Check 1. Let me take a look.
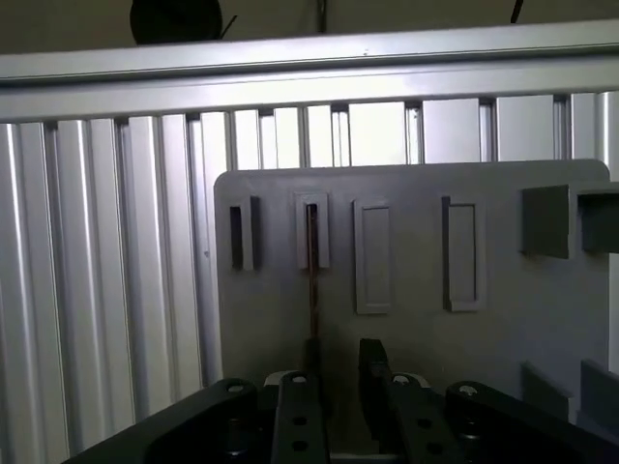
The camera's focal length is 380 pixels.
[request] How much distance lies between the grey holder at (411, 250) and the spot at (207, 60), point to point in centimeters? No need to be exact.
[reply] 15 cm
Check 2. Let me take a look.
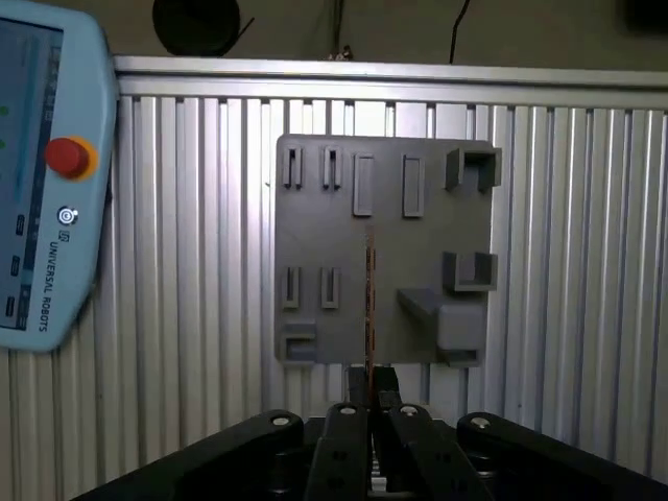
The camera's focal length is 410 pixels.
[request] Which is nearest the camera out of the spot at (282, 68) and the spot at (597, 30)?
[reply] the spot at (282, 68)
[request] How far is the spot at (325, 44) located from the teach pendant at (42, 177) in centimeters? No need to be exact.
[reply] 100 cm
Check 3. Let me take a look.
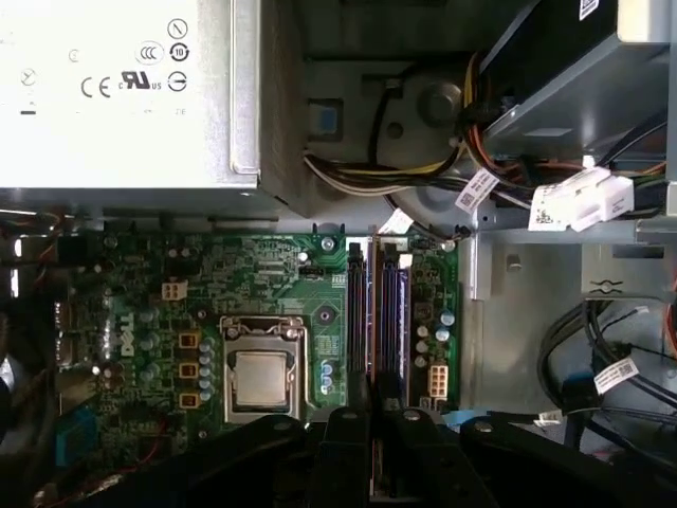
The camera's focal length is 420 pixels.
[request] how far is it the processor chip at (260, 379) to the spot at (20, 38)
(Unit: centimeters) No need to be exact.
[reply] 20 cm
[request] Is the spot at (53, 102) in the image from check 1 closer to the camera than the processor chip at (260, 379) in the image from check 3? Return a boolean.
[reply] true
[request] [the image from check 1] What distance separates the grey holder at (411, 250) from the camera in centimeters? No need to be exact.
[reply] 20 cm
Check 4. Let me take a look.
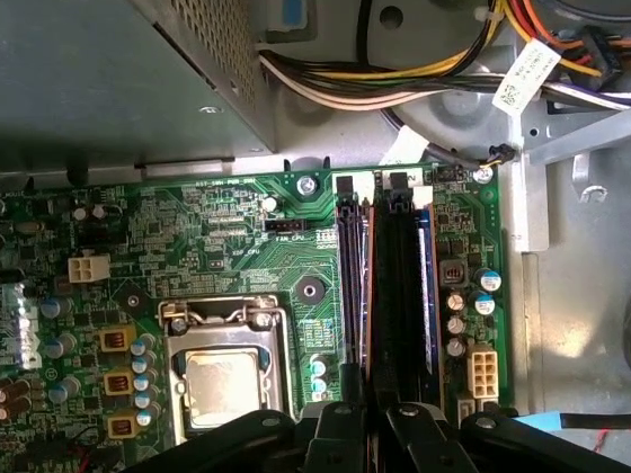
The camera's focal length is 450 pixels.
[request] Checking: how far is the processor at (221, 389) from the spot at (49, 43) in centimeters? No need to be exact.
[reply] 15 cm
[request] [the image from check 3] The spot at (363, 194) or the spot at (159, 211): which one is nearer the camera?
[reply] the spot at (159, 211)
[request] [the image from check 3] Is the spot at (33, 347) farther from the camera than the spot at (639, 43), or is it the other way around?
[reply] the spot at (33, 347)
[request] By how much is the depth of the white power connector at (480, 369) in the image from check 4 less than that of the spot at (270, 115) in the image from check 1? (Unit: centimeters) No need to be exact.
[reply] 3 cm
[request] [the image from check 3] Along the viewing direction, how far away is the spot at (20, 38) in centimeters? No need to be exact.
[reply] 11 cm
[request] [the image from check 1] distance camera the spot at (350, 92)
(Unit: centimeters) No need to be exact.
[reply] 20 cm
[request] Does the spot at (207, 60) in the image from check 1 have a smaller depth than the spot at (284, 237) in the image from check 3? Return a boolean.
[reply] true
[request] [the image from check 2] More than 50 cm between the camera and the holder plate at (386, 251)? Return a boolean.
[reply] false
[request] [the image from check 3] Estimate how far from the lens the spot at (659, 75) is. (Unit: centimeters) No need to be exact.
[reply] 12 cm
